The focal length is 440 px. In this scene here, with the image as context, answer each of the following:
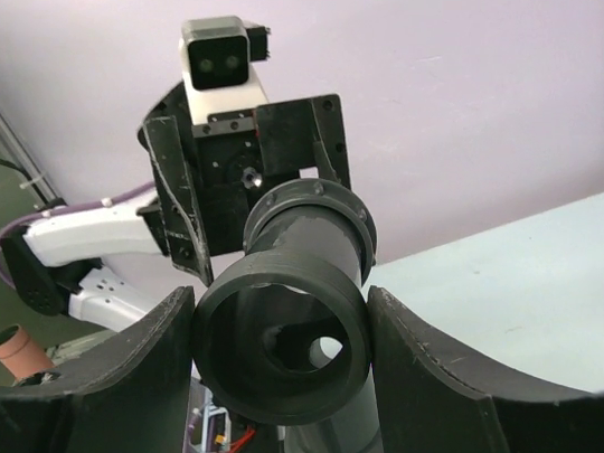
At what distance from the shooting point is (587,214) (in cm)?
78.9

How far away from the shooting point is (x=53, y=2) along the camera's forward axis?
25.20 inches

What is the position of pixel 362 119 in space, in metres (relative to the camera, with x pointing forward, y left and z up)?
(0.766, -0.104, 0.184)

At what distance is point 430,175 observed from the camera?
2.717 ft

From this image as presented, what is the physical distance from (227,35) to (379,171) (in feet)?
1.83

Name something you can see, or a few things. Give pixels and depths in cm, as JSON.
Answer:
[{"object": "brown cardboard tube", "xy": [15, 355], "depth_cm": 80.1}]

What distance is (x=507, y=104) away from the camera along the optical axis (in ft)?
2.56

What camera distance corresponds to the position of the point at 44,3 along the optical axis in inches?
25.18

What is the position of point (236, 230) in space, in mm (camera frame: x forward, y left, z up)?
(313, 47, -3)

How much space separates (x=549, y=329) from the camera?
2.012ft

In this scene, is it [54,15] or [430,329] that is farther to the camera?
[54,15]

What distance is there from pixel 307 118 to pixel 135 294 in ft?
1.18

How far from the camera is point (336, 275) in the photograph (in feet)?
0.45

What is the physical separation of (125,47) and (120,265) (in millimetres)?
409

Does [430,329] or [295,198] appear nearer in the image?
[430,329]

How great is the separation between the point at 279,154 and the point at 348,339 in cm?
20.6

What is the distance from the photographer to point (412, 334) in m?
0.10

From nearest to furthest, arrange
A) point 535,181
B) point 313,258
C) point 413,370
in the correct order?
point 413,370 < point 313,258 < point 535,181
